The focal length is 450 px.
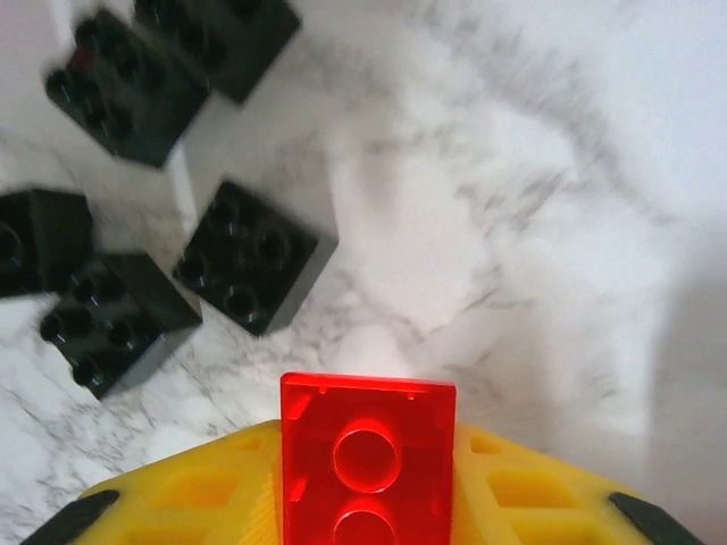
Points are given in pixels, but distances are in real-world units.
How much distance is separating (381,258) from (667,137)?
7.8 centimetres

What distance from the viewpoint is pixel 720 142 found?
10.7 centimetres

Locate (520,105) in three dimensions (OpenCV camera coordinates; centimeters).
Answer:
(4.1, -4.5, 11.7)

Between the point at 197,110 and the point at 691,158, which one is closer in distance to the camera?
the point at 691,158

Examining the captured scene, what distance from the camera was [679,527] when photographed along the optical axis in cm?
5.6

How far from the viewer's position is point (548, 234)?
0.12 m

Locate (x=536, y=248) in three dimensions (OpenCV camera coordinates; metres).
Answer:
(0.046, -0.007, 0.117)

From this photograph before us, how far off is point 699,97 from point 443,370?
0.09 metres

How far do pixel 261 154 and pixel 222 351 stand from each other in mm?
62

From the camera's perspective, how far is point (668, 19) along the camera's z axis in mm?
108

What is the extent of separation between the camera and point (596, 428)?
116 millimetres

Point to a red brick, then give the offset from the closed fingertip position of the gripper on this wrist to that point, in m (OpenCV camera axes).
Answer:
(367, 454), offset (0.000, -0.005, -0.015)

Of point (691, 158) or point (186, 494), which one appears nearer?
point (186, 494)

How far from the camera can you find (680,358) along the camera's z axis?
0.11 metres

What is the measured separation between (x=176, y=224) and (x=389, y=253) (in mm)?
69

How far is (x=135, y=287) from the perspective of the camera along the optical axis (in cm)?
12.6

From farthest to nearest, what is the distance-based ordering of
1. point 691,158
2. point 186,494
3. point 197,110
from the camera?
point 197,110 > point 691,158 > point 186,494

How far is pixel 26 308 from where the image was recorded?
6.13 inches
